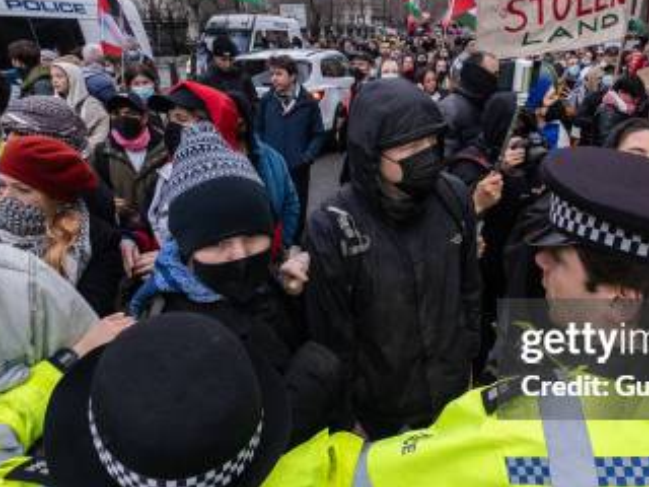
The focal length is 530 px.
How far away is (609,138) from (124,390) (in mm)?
2611

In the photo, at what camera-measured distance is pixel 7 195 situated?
2399mm

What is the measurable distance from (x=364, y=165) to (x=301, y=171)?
360cm

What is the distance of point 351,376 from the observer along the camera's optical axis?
2.39 meters

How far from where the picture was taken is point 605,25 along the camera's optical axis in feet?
12.1

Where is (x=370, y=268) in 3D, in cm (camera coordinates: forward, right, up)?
(219, 20, -10)

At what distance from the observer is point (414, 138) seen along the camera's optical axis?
2097 millimetres

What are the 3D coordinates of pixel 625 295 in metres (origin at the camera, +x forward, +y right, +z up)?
(1.16, 0.70, -0.12)

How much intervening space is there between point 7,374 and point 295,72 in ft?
15.7

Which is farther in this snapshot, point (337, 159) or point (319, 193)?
point (337, 159)

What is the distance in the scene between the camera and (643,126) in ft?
8.07

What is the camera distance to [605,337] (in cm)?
117

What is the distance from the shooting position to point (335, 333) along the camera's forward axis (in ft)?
7.45

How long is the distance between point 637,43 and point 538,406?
85.4 ft

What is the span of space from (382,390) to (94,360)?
4.59ft

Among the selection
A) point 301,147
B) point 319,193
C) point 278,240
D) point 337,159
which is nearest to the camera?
point 278,240

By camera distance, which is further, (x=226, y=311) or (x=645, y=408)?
(x=226, y=311)

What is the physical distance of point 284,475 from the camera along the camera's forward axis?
47.8 inches

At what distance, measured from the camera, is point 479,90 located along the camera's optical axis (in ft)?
13.4

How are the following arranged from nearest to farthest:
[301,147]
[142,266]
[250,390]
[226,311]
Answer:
[250,390]
[226,311]
[142,266]
[301,147]

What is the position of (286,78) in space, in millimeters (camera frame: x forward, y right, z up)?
(5626, -365, 1771)

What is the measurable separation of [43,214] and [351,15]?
74105 millimetres

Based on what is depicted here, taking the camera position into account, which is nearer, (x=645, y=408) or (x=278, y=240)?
(x=645, y=408)
